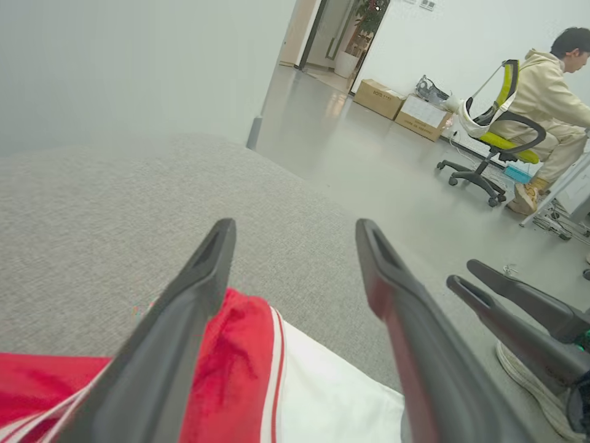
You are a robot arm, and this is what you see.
Question: Give the pixel coordinates of the open doorway. Answer in JSON.
Answer: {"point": [323, 31]}

Question: Is the distance from the camera to the plain pale wall @ column 47, row 74 greater than the distance to point column 299, row 163? Answer in JSON.
Answer: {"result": false}

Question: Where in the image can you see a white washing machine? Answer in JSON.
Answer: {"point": null}

Question: Give a pixel on a person, and its distance along the optical axis in meters. Answer in JSON.
Answer: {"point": [554, 98], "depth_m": 1.77}

Question: Report the point-to-point distance between point column 439, row 244 and point column 265, row 61. In meters, please. Answer in JSON.
Answer: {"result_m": 1.15}

Question: Find the depth of the scale. In meters, please. Answer in JSON.
Answer: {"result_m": null}

Question: how far is point column 196, row 266 from point column 349, row 154 in real life
In meters, please. Answer in JSON.
Answer: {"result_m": 2.10}

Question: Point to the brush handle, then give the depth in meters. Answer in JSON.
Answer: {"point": null, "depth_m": null}

Question: Measure the straight-line distance from point column 504, row 219 to the yellow-green office chair @ column 498, row 138. In meters, please. Answer in JSON.
Answer: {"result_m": 0.57}

